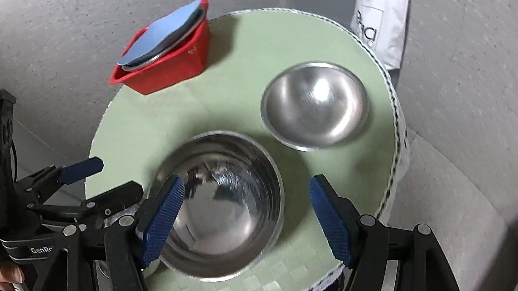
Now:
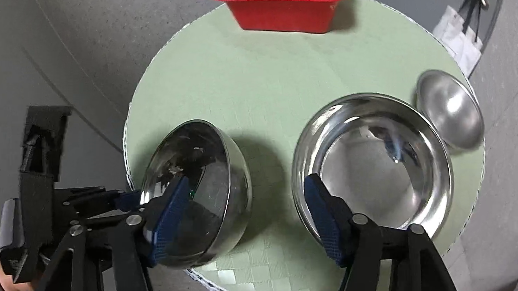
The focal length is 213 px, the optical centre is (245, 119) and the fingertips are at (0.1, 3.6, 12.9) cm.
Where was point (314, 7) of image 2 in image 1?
[181, 57]
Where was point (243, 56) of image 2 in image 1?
[146, 122]
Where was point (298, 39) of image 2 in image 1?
[182, 88]
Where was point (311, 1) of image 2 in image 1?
[172, 57]
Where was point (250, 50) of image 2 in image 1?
[149, 115]
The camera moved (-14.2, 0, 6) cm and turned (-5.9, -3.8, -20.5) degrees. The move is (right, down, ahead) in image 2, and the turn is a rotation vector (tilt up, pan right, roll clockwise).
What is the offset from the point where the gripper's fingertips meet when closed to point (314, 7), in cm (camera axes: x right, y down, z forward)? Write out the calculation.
Same point in image 1: (181, 57)
Lens distortion: too large to triangulate
Estimated depth ~ 27.3 cm
Right of the camera ~ 10.3 cm
Down from the camera ~ -16.7 cm
Offset = (right, down, depth) - fingertips = (10.3, -16.7, 27.3) - (0.1, 3.6, 12.9) = (10.2, -20.3, 14.4) cm
Between the fingers? no
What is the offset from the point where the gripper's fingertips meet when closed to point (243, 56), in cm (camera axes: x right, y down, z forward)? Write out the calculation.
Same point in image 1: (146, 122)
Lens distortion: too large to triangulate
Estimated depth ~ 30.3 cm
Right of the camera ~ -0.2 cm
Down from the camera ~ -9.2 cm
Offset = (right, down, depth) - fingertips = (-0.2, -9.2, 30.3) - (0.1, 3.6, 12.9) = (-0.3, -12.8, 17.4) cm
Between the fingers? no
